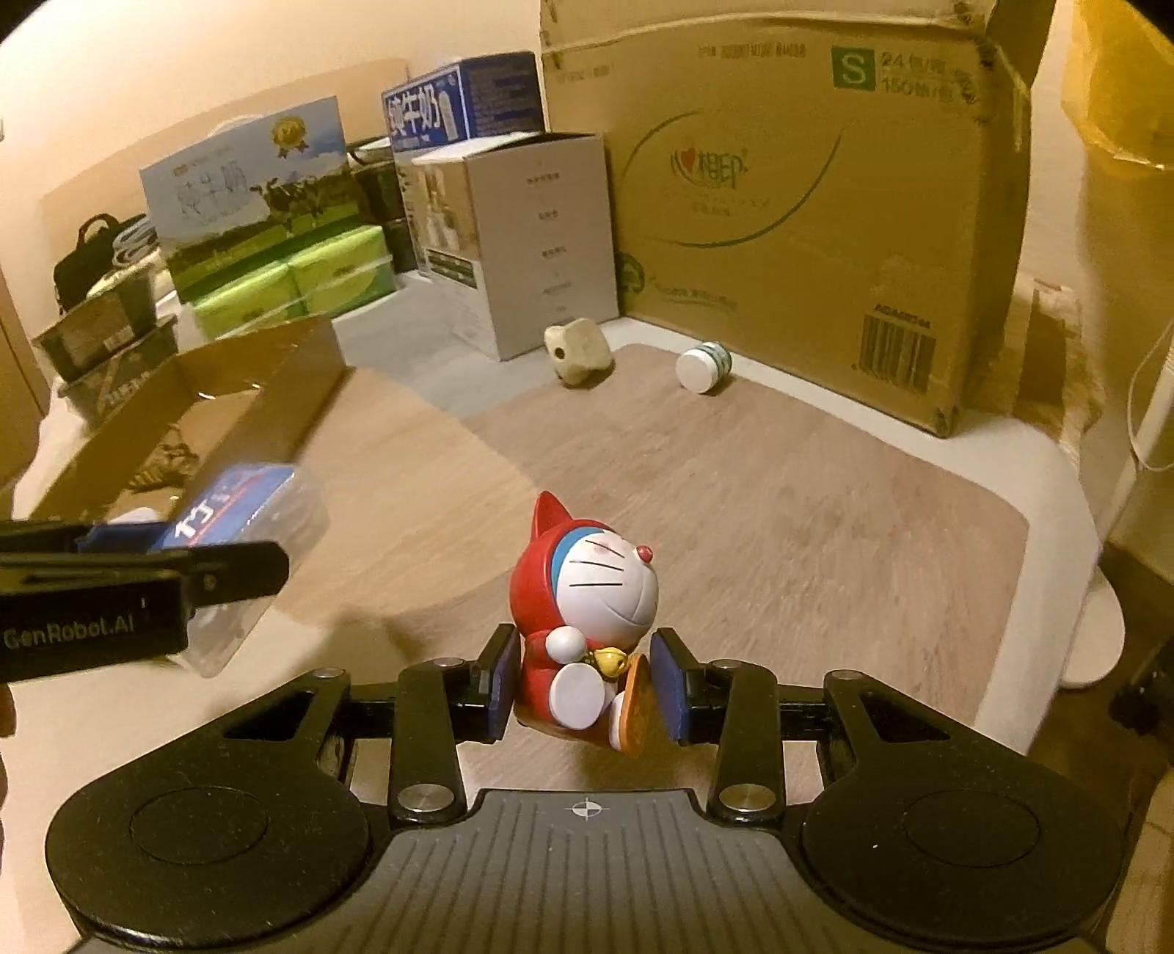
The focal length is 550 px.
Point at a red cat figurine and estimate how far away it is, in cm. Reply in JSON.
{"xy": [585, 591], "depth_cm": 12.8}
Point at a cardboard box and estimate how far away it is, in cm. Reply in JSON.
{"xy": [515, 216], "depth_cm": 38.7}
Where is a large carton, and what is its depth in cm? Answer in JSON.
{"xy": [821, 177], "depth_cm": 28.0}
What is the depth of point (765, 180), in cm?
31.2
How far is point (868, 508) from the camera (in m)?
0.280
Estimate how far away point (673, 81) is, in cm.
31.0
